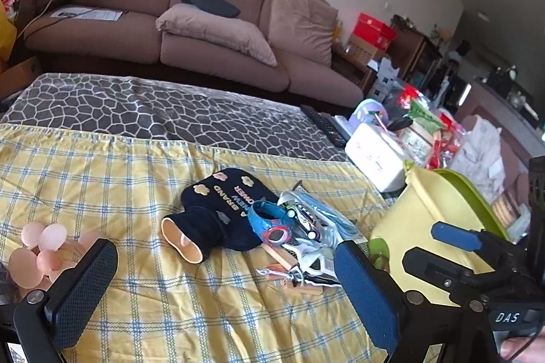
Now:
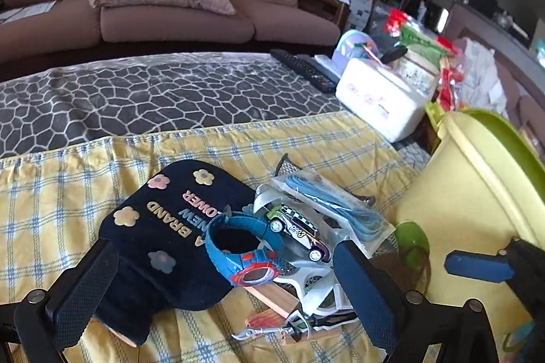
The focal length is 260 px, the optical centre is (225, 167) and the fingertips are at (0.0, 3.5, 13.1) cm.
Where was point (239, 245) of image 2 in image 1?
[269, 217]
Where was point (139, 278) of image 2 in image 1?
[212, 220]
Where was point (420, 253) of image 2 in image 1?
[383, 259]
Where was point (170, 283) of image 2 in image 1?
[226, 229]
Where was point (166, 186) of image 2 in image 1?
[225, 179]
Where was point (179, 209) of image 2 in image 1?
[232, 194]
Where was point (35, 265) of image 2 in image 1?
[127, 207]
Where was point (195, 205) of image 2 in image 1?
[241, 195]
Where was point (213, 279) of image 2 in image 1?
[251, 234]
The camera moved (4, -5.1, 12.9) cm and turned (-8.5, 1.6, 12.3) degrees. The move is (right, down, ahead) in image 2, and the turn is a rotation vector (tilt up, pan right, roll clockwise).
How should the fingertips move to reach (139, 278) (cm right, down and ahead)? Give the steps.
Match in image 1: (212, 220)
Lens distortion: too large to triangulate
Depth by eye ≈ 14.4 cm
Right of the camera ≈ -5.3 cm
Down from the camera ≈ 6.9 cm
From the fingertips = (right, down, depth) - fingertips = (-5.3, 6.9, 14.4) - (0.0, 3.5, 13.1) = (-5.3, 3.4, 1.3) cm
Between the fingers? no
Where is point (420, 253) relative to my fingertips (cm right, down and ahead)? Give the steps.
Match in image 1: (383, 259)
Lens distortion: too large to triangulate
Depth by eye ≈ 19.4 cm
Right of the camera ≈ 19.5 cm
Down from the camera ≈ 8.6 cm
From the fingertips = (right, down, depth) - fingertips = (19.5, 8.6, 19.4) - (0.0, 3.5, 13.1) = (19.5, 5.1, 6.3) cm
Between the fingers? no
